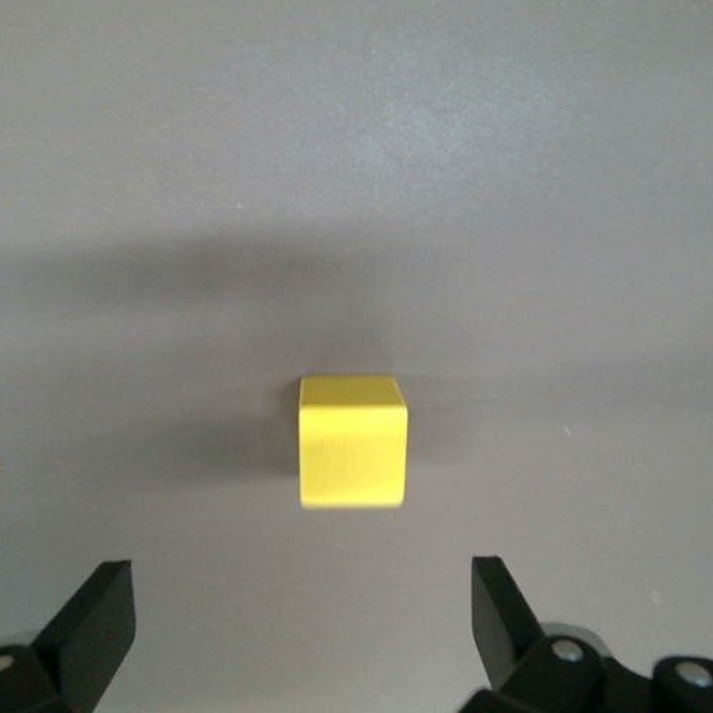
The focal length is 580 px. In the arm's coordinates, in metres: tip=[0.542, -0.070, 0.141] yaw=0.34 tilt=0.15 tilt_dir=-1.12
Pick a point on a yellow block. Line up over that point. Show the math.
Yellow block: at (352, 416)
Spot straight below the gripper: (310, 441)
Offset right in the picture ≈ 0.018 m
Offset up in the picture ≈ 0.011 m
Picture right, in the arm's axes = (cos(yaw), sin(yaw)) = (cos(0.34), sin(0.34)) = (0.943, 0.333)
Picture up, in the arm's axes = (-sin(yaw), cos(yaw)) = (-0.333, 0.943)
Move = offset right * picture right + offset up * picture up = 0.018 * (0.943, 0.333) + 0.011 * (-0.333, 0.943) = (0.013, 0.016) m
Goal = tip + move = (0.542, -0.070) + (0.013, 0.016) = (0.555, -0.054) m
Distance to move = sqrt(0.013^2 + 0.016^2) = 0.021 m
Lined up already (within 0.02 m)? 0.021 >= 0.02, so no
